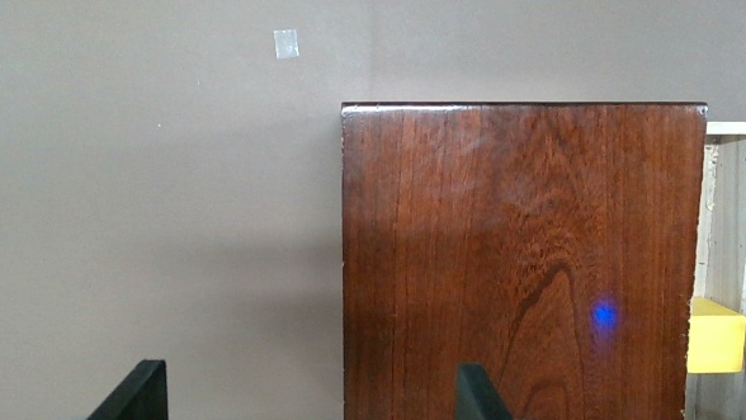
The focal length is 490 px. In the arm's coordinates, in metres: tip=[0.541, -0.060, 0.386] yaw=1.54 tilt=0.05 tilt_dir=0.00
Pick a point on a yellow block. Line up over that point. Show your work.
Yellow block: pixel (716, 328)
Going straight down, the gripper lands at: (334, 196)
Offset right in the picture ≈ 0.315 m
Offset up in the picture ≈ -0.090 m
Picture right, in the arm's axes = (cos(yaw), sin(yaw)) = (cos(1.54), sin(1.54)) = (0.031, 1.000)
Picture up, in the arm's axes = (-sin(yaw), cos(yaw)) = (-1.000, 0.031)
Move = offset right * picture right + offset up * picture up = 0.315 * (0.031, 1.000) + (-0.090) * (-1.000, 0.031) = (0.100, 0.312) m
New position = tip + move = (0.541, -0.060) + (0.100, 0.312) = (0.641, 0.252) m
Length of the move = sqrt(0.100^2 + 0.312^2) = 0.328 m
Lined up already (within 0.02 m)? 0.328 >= 0.02, so no
